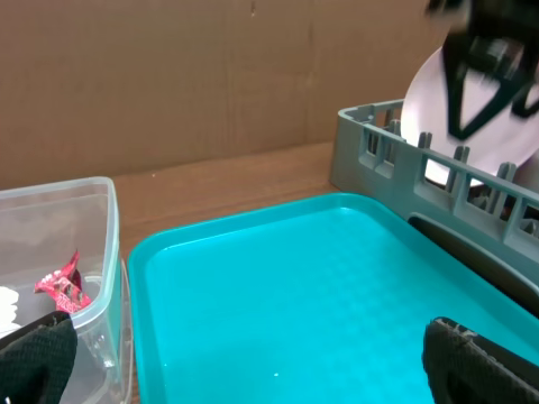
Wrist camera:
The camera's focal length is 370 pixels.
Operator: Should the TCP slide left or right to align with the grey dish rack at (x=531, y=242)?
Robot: right
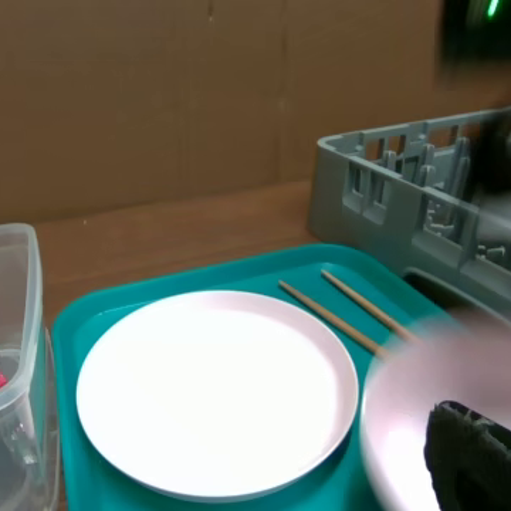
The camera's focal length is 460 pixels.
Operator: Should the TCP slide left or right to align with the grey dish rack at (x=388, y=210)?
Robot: right
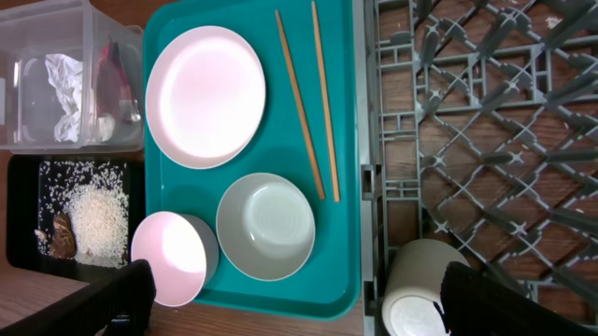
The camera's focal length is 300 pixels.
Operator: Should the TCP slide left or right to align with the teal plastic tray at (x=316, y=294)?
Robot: right
